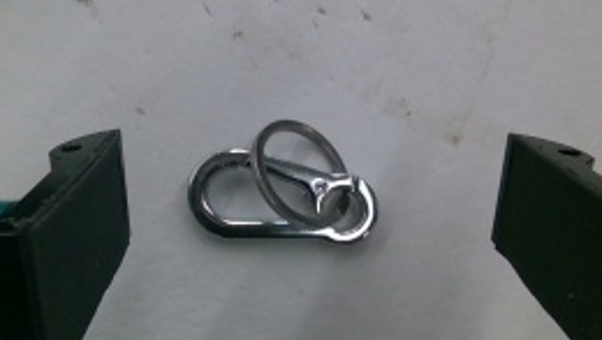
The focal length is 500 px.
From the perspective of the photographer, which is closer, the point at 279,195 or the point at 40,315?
the point at 40,315

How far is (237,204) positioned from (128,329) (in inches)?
1.60

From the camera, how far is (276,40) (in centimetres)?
15.0

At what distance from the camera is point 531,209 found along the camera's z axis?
91 millimetres

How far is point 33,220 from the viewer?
0.216 feet

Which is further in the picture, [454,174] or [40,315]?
[454,174]

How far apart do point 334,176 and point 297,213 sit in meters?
0.01

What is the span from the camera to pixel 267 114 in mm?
143

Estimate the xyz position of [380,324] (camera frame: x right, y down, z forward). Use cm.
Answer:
(2.0, 3.8, 13.0)

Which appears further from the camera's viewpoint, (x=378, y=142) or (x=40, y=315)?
(x=378, y=142)

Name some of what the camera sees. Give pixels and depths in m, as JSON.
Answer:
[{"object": "small silver clasp", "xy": [283, 195], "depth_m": 0.136}]

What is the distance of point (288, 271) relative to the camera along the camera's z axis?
13.1 centimetres

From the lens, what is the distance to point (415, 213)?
5.48 inches

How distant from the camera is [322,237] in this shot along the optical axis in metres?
0.13

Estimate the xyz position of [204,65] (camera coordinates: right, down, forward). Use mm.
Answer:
(-28, -31, 144)

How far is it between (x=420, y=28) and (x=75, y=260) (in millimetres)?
122

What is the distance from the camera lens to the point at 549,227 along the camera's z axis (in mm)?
86
